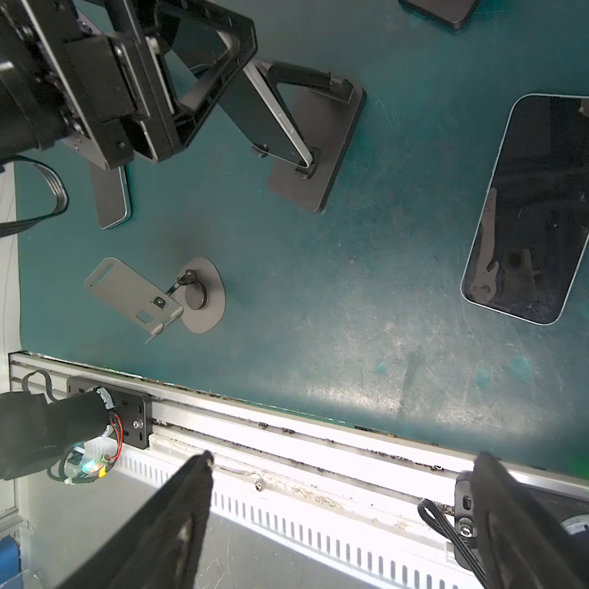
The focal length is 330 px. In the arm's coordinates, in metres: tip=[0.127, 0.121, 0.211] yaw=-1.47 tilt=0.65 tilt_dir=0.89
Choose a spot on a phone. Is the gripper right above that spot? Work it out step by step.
Phone: at (277, 121)
Where the gripper would land: (455, 343)
Error right in the picture ≈ -0.103 m
Error up in the picture ≈ 0.153 m
Picture right, in the arm's axes = (cos(yaw), sin(yaw)) = (cos(-1.47), sin(-1.47)) = (0.101, -0.995)
Picture up, in the arm's axes = (-sin(yaw), cos(yaw)) = (0.995, 0.101)
Move = error right * picture right + error up * picture up = -0.103 * (0.101, -0.995) + 0.153 * (0.995, 0.101) = (0.142, 0.118) m
Target = tip + move = (0.127, 0.121) + (0.142, 0.118) = (0.269, 0.239) m
Distance to move = sqrt(0.142^2 + 0.118^2) = 0.185 m
Lined up (within 0.02 m)? 0.185 >= 0.02, so no
